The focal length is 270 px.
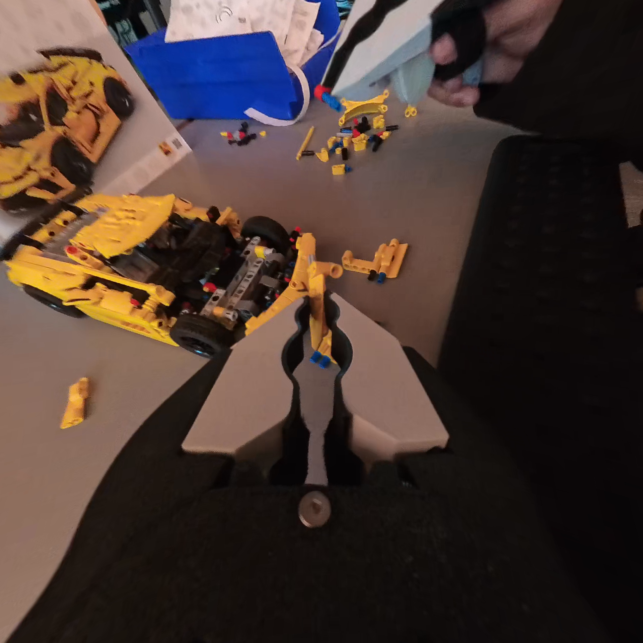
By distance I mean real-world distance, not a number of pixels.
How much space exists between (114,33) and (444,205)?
2.605 meters

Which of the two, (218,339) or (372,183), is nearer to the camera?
(218,339)

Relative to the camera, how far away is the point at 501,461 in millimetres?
61

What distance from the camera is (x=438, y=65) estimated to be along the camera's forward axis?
0.597ft

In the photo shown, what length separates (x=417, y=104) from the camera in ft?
1.281

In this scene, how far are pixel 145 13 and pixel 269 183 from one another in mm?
3575

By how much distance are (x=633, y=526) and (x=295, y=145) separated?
1.503ft

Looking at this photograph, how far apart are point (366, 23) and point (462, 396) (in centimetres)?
23.3

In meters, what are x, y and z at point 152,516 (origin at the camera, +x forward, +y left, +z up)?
(0.052, 0.032, -0.037)

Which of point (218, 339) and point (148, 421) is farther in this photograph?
point (218, 339)

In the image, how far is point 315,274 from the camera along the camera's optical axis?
14.2 centimetres

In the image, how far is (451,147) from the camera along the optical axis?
31.7 centimetres

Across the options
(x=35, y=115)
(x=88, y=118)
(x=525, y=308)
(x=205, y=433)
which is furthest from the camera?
(x=88, y=118)

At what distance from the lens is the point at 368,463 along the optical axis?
0.074 meters

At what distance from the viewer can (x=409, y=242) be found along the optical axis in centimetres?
24.4

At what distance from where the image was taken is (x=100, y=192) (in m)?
0.338

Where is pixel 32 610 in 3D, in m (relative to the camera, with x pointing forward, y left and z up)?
(0.043, 0.046, -0.046)

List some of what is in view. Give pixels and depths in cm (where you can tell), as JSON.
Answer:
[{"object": "grey table", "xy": [365, 205], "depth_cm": 28.3}, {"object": "small yellow bracket", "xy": [377, 261], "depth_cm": 22.8}, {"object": "yellow connector", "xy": [74, 402], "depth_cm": 19.7}, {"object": "white booklet", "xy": [69, 115], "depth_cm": 30.6}, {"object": "blue bin", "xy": [222, 74], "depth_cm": 40.6}, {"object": "half-built yellow car", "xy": [146, 278]}]
